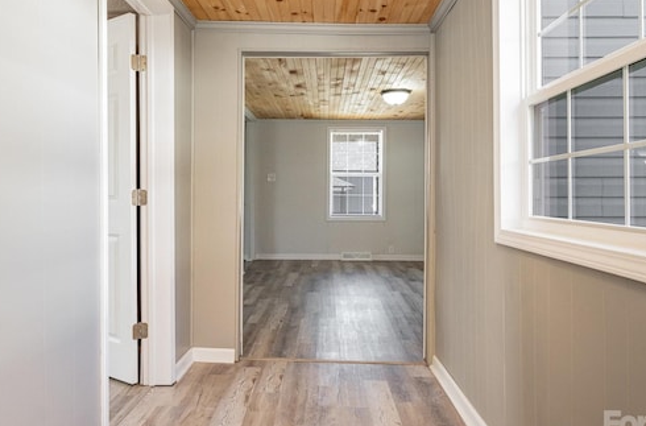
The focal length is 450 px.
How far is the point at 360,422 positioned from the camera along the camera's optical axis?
7.39 feet

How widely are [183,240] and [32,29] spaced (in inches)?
67.1

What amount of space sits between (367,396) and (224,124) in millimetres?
1937

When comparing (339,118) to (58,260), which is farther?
(339,118)

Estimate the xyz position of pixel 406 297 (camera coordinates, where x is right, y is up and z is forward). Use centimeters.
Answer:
(94, -95, 512)

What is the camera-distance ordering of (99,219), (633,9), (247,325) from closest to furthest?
(633,9) < (99,219) < (247,325)

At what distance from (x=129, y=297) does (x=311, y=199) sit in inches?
214

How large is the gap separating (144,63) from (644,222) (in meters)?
2.50

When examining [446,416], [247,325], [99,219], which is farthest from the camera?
[247,325]

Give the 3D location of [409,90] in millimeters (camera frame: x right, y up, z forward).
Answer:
(995, 1417, 5244)

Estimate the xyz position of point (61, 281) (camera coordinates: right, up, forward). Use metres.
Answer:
(-0.88, -0.23, 1.52)

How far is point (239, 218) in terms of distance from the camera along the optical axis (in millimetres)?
3093

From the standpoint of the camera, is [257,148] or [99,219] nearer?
[99,219]

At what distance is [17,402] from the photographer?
1304 mm

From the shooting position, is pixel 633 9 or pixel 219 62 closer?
pixel 633 9

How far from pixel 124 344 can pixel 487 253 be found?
6.93ft

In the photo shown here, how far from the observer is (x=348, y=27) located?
3.02m

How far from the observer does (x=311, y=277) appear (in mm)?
6302

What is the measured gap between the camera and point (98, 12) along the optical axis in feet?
5.69

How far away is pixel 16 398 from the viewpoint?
1298 millimetres

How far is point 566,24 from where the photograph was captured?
158 cm

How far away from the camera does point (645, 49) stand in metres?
1.13

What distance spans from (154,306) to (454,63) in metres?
2.21
